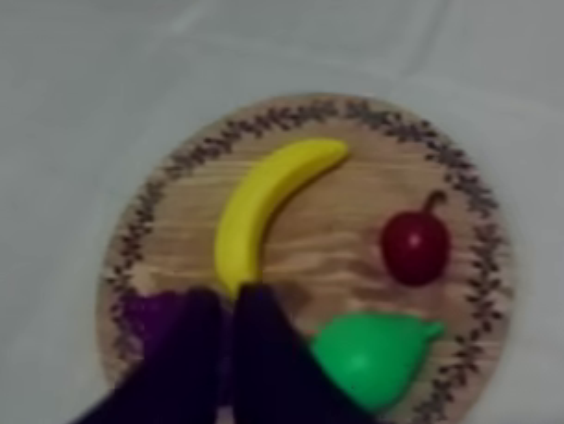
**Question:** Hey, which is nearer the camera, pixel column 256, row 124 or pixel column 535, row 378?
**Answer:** Pixel column 535, row 378.

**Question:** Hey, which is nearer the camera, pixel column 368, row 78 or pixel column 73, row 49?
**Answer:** Pixel column 368, row 78.

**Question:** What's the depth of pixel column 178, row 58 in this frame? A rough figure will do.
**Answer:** Approximately 64 cm.

